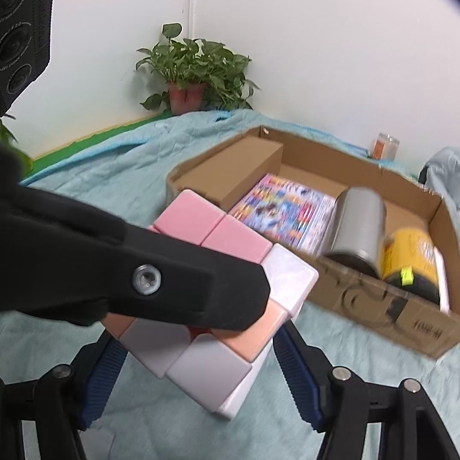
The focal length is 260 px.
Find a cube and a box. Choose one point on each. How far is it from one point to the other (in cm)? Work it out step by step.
Cube: at (232, 237), depth ≈ 10.2 cm
Box: at (228, 170), depth ≈ 35.4 cm
Difference across the image ≈ 10.9 cm
Depth difference = 35.4 - 10.2 = 25.2 cm
Distance = sqrt(difference across the image^2 + depth difference^2) = sqrt(10.9^2 + 25.2^2) = 27.5 cm
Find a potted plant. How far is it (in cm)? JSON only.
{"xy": [199, 70], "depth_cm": 71.8}
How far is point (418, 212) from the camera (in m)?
0.386
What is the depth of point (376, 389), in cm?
6.5
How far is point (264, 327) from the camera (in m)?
0.088
